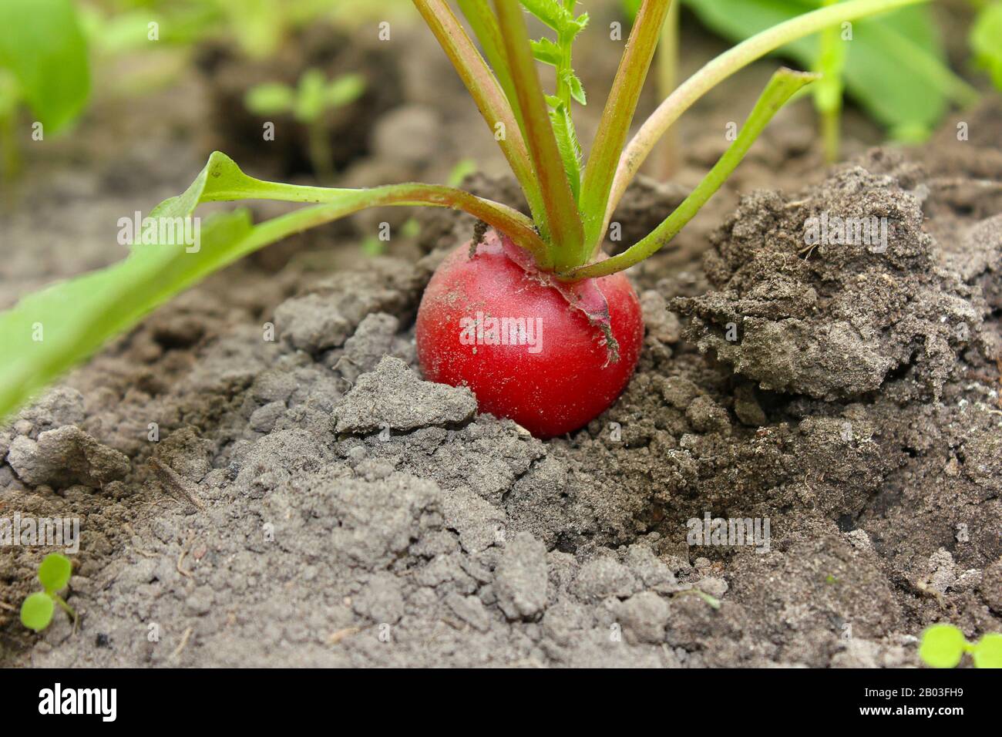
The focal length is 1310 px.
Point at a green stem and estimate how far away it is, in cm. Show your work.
Location: (710, 182)
Edge pixels: (590, 277), (805, 73)
Apparent size = sqrt((805 - 590)^2 + (277 - 73)^2) = 296 px
True size: about 3.9 cm
Depth = focal length * true size / apparent size = 1310 * 3.9 / 296 = 17.3 cm
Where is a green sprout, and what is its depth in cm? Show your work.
Location: (309, 107)
Edge pixels: (247, 92), (350, 103)
Apparent size = sqrt((350 - 247)^2 + (103 - 92)^2) = 104 px
True size: about 2.4 cm
Depth = focal length * true size / apparent size = 1310 * 2.4 / 104 = 30.2 cm
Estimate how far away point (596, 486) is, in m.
0.185
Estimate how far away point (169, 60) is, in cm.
36.8
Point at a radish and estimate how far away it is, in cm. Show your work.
Location: (525, 339)
Edge pixels: (421, 301), (627, 377)
Apparent size = sqrt((627 - 421)^2 + (377 - 301)^2) = 220 px
True size: about 3.1 cm
Depth = focal length * true size / apparent size = 1310 * 3.1 / 220 = 18.5 cm
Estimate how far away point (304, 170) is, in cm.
32.3
